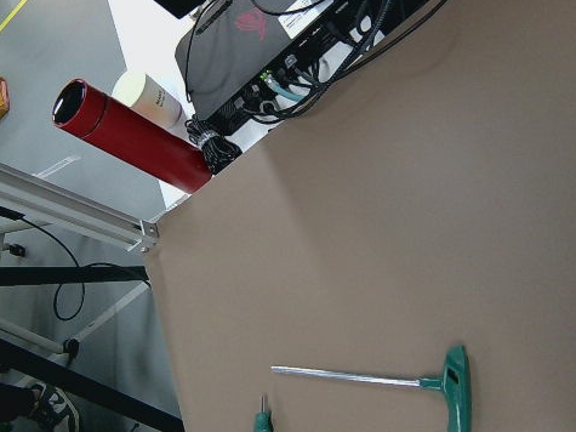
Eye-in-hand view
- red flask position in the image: (130, 131)
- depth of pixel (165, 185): 83.7 centimeters
